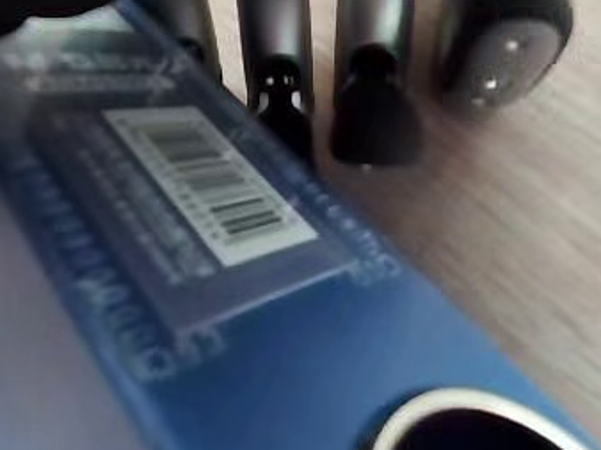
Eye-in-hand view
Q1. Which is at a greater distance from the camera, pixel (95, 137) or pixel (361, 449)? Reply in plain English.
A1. Between pixel (95, 137) and pixel (361, 449), the more distant from the lens is pixel (95, 137).

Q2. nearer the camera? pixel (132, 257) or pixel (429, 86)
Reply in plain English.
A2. Of pixel (132, 257) and pixel (429, 86), the lower depth value goes to pixel (132, 257).

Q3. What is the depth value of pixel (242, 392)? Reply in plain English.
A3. The camera is separated from pixel (242, 392) by 6.2 cm.

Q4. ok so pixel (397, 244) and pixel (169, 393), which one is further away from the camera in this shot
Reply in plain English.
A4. Checking pixel (397, 244) against pixel (169, 393), the farther from the camera turns out to be pixel (397, 244).

